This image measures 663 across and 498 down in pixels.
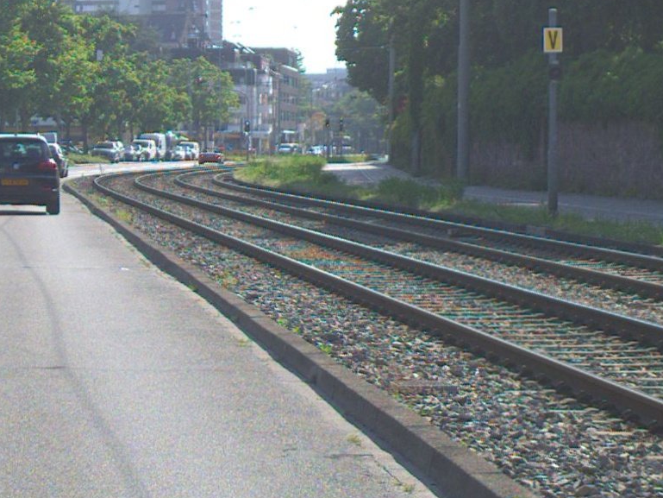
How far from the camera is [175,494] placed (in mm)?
12752

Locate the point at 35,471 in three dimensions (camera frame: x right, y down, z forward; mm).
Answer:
(-1348, 1012, 13475)

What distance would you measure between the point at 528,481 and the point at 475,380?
581 centimetres

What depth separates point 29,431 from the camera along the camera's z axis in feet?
50.1

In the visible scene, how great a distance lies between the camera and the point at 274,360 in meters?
20.4

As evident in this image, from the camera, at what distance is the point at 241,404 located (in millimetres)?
16993

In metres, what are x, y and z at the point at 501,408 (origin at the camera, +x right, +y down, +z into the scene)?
(0.94, 0.88, 16.45)

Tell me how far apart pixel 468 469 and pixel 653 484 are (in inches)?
32.0

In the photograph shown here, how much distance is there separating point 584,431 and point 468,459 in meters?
2.49

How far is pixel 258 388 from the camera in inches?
709

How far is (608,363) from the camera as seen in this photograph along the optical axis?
21195mm

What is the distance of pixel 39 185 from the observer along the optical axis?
59.1 meters

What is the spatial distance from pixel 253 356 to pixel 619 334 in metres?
4.51

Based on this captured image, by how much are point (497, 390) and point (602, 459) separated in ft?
14.8

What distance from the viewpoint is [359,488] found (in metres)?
13.1

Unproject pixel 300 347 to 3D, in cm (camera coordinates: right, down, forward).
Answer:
(-23, 71, 2141)

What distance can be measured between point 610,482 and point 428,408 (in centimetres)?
290

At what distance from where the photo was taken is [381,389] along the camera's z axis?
16.9m
